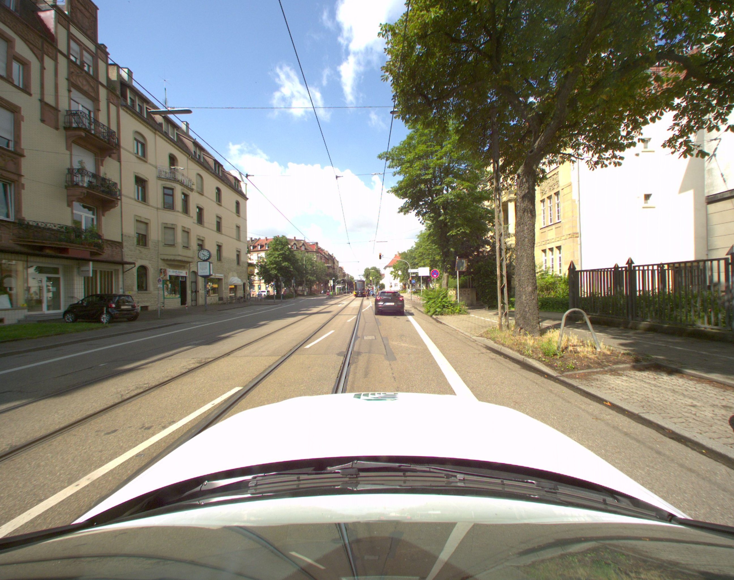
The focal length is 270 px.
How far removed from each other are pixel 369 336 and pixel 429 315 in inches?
331

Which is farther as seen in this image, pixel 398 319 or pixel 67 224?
pixel 67 224

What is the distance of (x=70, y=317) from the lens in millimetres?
14270

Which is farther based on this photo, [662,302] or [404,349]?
[662,302]

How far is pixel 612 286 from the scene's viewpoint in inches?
378

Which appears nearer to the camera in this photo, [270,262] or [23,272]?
[23,272]

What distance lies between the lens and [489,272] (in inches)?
712

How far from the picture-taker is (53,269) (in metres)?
16.6

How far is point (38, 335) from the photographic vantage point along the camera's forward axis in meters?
9.99

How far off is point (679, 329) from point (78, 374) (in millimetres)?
14292

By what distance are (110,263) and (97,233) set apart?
210cm

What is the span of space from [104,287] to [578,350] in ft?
85.8

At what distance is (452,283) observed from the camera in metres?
27.4

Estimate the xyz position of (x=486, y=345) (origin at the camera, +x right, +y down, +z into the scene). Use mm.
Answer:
(3254, 1602, 7835)

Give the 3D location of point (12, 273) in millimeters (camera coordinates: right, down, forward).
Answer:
(-21773, -873, 16602)

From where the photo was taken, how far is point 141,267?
2173cm

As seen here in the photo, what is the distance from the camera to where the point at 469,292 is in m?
22.4

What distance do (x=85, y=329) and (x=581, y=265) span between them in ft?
90.9

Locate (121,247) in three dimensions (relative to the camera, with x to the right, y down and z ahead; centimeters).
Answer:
(-1807, -291, 1984)

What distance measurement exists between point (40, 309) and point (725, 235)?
34871 mm

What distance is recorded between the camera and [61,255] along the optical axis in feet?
50.6

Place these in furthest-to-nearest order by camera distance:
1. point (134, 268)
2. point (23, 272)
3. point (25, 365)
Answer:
point (134, 268) > point (23, 272) > point (25, 365)

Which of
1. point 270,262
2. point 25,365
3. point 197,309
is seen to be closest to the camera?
point 25,365
